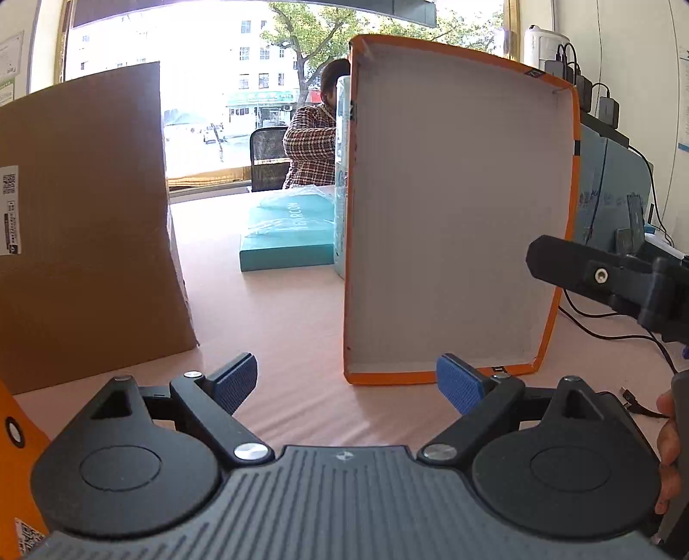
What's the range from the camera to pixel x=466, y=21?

about 287.2 cm

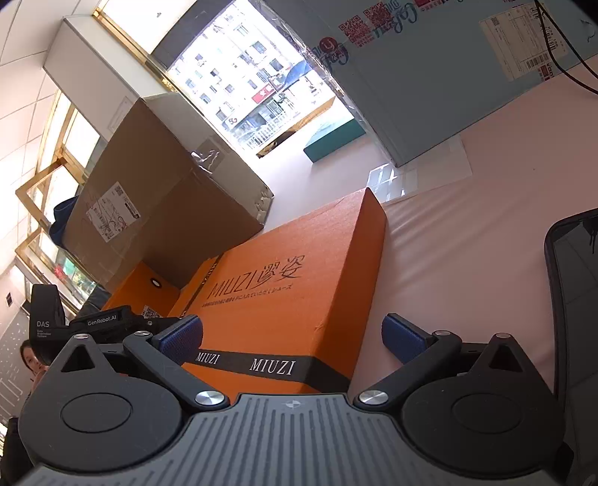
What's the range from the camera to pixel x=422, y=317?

about 14.5 cm

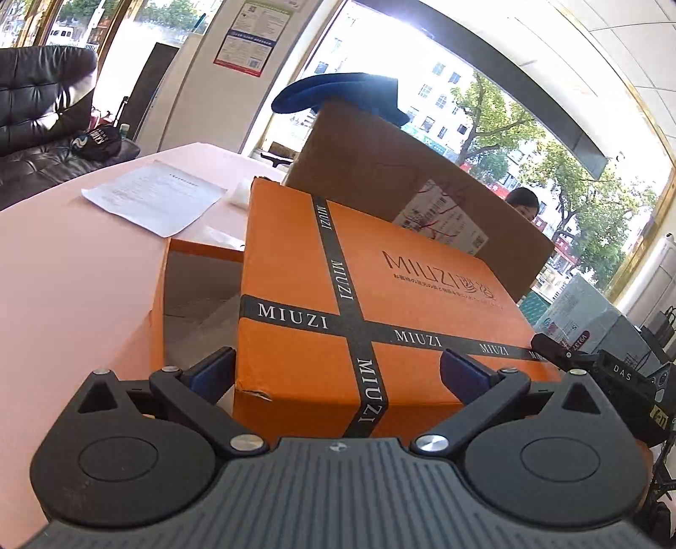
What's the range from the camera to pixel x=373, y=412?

about 12.4 cm

